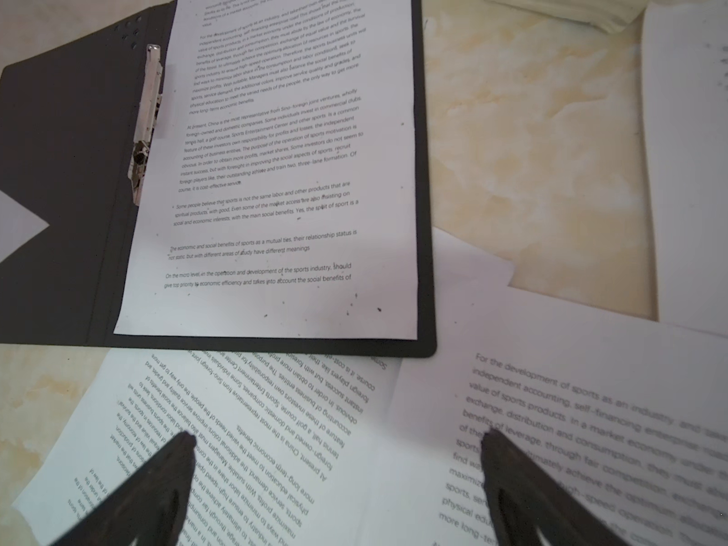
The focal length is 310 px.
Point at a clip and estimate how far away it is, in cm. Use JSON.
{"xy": [151, 97], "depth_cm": 23.9}
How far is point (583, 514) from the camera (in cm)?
6.2
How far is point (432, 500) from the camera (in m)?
0.14
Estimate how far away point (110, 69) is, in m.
0.30
